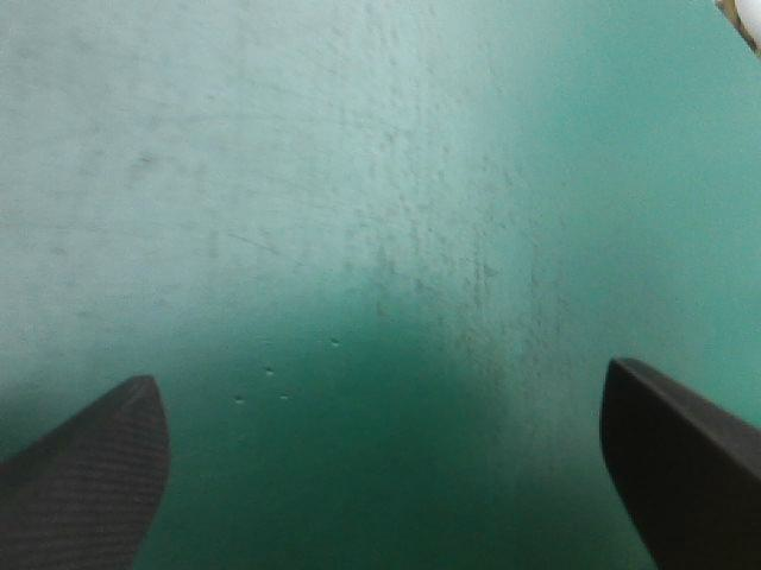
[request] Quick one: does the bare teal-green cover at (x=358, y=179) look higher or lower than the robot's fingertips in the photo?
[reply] higher
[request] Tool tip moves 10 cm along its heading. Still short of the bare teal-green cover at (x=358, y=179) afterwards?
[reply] yes
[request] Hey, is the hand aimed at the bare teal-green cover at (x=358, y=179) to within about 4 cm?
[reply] yes
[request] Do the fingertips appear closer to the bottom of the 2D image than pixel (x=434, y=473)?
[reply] no
